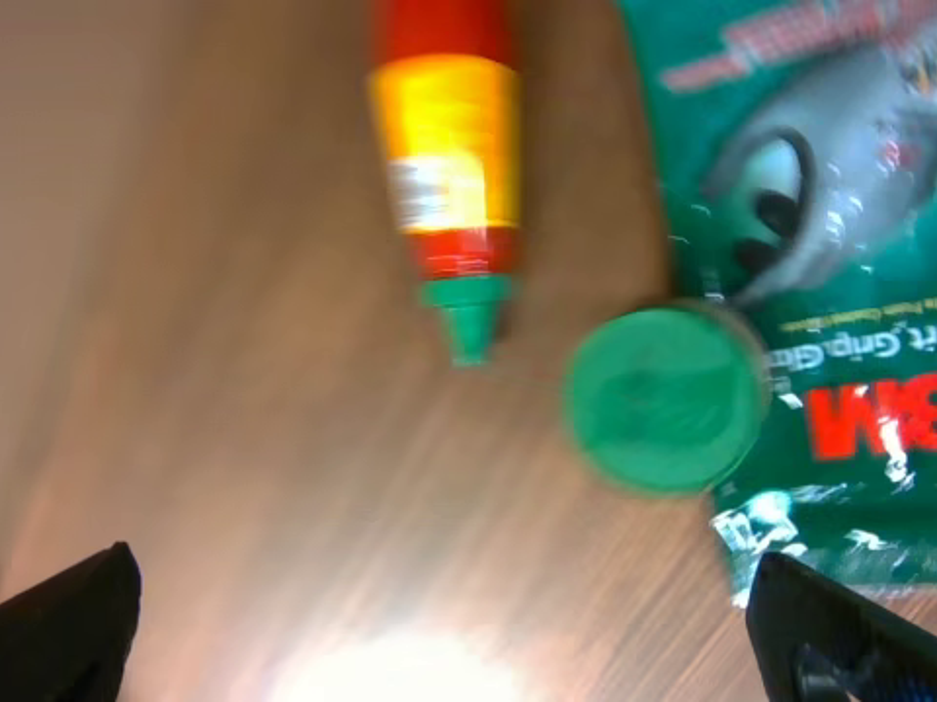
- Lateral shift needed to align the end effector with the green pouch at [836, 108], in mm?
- right 164mm
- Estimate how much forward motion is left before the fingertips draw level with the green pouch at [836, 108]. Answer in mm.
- about 211mm
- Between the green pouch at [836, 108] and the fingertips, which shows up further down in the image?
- the fingertips
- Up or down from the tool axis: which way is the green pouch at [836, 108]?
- up
